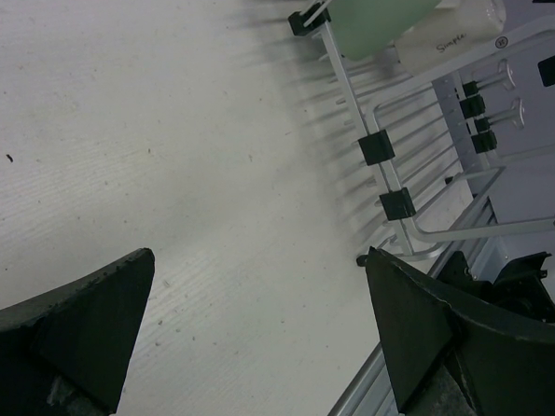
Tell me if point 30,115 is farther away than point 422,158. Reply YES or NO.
NO

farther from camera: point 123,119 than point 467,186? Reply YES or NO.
NO

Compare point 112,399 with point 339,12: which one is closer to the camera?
point 112,399

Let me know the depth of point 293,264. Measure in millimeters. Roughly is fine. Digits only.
373

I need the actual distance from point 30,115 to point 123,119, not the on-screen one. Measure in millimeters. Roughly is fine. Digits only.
62

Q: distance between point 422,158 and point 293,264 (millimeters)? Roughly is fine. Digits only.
335

